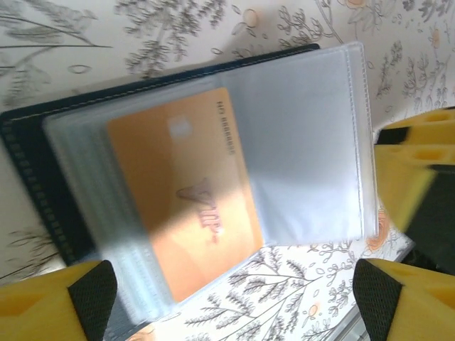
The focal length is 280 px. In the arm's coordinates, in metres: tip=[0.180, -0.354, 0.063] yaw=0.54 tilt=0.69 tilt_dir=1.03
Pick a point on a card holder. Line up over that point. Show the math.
Card holder: at (298, 149)
Spot straight below the gripper: (186, 239)
Offset right in the picture ~ 0.052 m
Offset up in the picture ~ 0.038 m
Picture right, in the arm's axes = (cos(yaw), sin(yaw)) = (cos(0.54), sin(0.54)) = (0.858, 0.514)
Picture up, in the arm's axes = (-sin(yaw), cos(yaw)) = (-0.514, 0.858)
Move = offset right * picture right + offset up * picture up = 0.052 * (0.858, 0.514) + 0.038 * (-0.514, 0.858) = (0.025, 0.059) m
Target = tip + move = (0.180, -0.354) + (0.025, 0.059) = (0.205, -0.295) m
Distance to move = sqrt(0.025**2 + 0.059**2) = 0.064 m
Lined up before moving (within 0.02 m)? 0.064 >= 0.02, so no
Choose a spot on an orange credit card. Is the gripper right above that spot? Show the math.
Orange credit card: at (185, 199)
Spot straight below the gripper: (186, 239)
Offset right in the picture ~ 0.001 m
Offset up in the picture ~ 0.018 m
Picture right, in the arm's axes = (cos(yaw), sin(yaw)) = (cos(0.54), sin(0.54)) = (0.858, 0.514)
Picture up, in the arm's axes = (-sin(yaw), cos(yaw)) = (-0.514, 0.858)
Move = offset right * picture right + offset up * picture up = 0.001 * (0.858, 0.514) + 0.018 * (-0.514, 0.858) = (-0.008, 0.016) m
Target = tip + move = (0.180, -0.354) + (-0.008, 0.016) = (0.172, -0.338) m
Distance to move = sqrt((-0.008)**2 + 0.016**2) = 0.018 m
Lined up (within 0.02 m)? 0.018 < 0.02, so yes
